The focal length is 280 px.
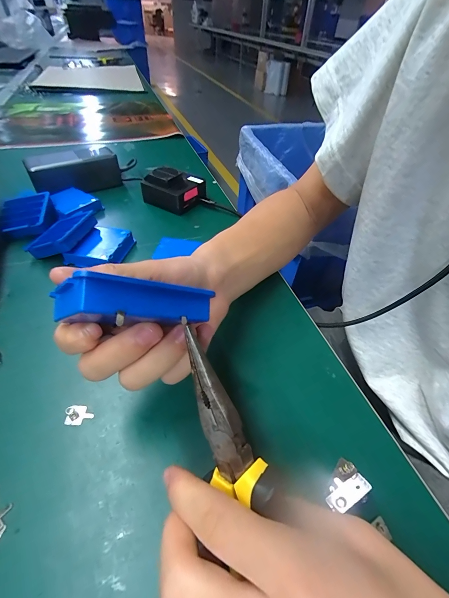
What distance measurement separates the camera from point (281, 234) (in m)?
0.309

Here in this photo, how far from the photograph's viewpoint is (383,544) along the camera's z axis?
120mm

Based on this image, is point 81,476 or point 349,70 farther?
point 349,70

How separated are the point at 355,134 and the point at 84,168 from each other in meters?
0.387

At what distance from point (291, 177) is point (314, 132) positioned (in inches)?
13.63

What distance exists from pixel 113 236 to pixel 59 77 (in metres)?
1.309

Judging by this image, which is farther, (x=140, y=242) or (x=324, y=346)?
(x=140, y=242)

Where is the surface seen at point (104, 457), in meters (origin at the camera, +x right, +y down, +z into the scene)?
(-0.085, 0.112, 0.196)

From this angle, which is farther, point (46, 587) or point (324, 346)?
point (324, 346)

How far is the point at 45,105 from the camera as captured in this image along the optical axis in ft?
2.665

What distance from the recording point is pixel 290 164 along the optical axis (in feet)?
2.623

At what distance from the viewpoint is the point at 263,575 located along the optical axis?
10.1 centimetres

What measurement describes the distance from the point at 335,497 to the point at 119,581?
13.8 cm

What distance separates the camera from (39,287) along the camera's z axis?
31.4 cm

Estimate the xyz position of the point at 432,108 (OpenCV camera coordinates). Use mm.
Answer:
(145, -132, 193)

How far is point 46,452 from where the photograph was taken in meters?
0.196

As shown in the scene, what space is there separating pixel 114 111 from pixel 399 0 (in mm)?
804

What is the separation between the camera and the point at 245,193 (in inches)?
30.55

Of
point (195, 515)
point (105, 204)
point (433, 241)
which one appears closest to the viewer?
point (195, 515)

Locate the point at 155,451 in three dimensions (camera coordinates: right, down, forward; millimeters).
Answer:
(-50, 110, 201)

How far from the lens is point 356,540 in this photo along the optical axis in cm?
11.8

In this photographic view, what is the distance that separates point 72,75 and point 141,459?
162.9cm

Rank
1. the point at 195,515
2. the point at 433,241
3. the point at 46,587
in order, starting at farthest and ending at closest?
the point at 433,241 > the point at 46,587 > the point at 195,515
